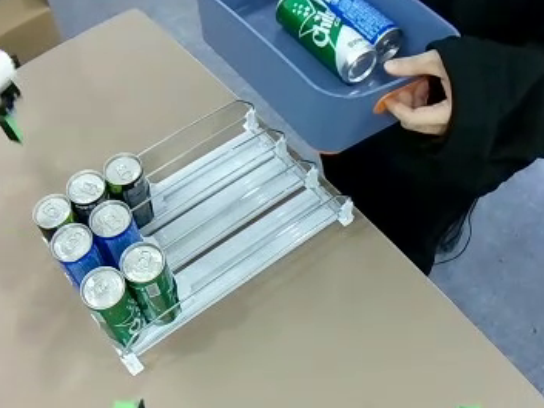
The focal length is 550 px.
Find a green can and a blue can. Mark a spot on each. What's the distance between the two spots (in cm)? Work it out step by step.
Green can: pixel (304, 14), depth ~ 60.6 cm
Blue can: pixel (111, 222), depth ~ 62.6 cm
Difference across the image ~ 33.2 cm
Depth difference = 62.6 - 60.6 = 2.0 cm
Total distance = sqrt(difference across the image**2 + depth difference**2) = sqrt(33.2**2 + 2.0**2) = 33.3 cm
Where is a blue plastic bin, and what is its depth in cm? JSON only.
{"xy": [330, 111], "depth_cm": 54.1}
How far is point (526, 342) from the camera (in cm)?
165.2
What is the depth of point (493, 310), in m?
1.702
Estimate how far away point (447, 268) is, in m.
1.770
